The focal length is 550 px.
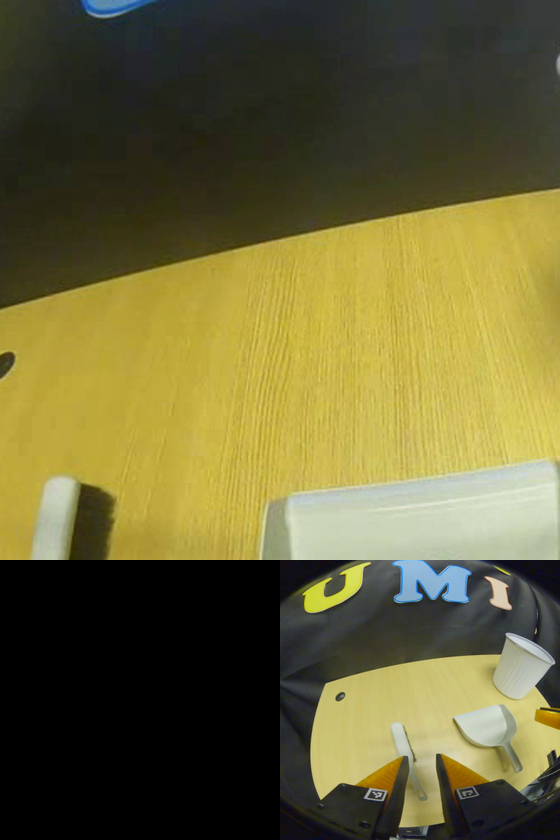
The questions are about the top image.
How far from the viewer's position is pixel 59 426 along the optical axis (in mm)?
494

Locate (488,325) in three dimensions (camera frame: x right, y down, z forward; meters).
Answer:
(0.183, 0.044, 0.445)

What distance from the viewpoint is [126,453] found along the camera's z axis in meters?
0.44

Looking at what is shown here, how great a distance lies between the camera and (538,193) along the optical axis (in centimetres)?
59.3

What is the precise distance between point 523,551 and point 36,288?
2.103ft

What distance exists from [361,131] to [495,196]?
19.4 cm

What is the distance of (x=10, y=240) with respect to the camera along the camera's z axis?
24.05 inches

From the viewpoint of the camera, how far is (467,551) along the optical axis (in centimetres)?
27.9

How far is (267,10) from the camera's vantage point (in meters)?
0.47

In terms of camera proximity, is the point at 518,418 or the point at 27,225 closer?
the point at 518,418

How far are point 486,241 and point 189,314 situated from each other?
0.33m

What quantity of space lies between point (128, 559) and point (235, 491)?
0.11m

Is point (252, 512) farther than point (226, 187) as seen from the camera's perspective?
No

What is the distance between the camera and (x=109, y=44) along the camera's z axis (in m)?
0.48

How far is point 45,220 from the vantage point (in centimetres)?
60.1

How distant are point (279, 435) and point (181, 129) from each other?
358 millimetres

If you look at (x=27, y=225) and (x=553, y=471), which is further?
(x=27, y=225)

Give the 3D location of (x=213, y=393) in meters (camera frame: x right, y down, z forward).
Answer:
(-0.062, 0.113, 0.471)

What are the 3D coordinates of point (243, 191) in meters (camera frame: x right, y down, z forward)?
(-0.042, -0.111, 0.594)

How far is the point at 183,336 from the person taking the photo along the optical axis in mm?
548

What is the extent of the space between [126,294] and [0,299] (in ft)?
0.64
